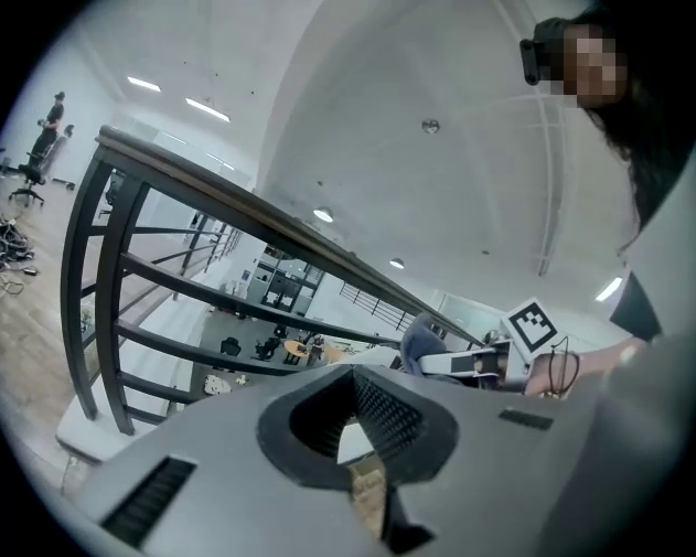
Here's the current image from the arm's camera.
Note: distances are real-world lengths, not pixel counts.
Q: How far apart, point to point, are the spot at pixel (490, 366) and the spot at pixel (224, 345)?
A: 5.44 m
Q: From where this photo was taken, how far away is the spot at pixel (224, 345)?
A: 3.83 m
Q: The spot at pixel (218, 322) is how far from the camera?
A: 6.43 m
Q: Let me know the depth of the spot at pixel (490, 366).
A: 0.16 m
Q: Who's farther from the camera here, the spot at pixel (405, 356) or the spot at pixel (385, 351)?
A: the spot at pixel (385, 351)
